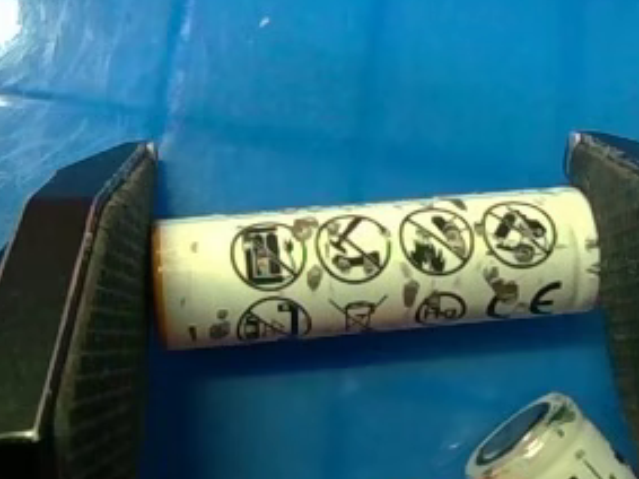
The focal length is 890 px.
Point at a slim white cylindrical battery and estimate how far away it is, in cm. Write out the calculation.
Position in the image: (482, 256)
Endpoints: (157, 286), (596, 246)
Size in pixels = √((596 - 157)² + (286 - 246)²) = 441 px
Physical size ≈ 4.6 cm
Distance = focal length · physical size / size in pixels = 890 · 4.6 / 441 = 9.3 cm
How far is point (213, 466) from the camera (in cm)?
9.9
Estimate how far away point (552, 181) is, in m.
0.111
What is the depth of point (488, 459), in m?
0.096
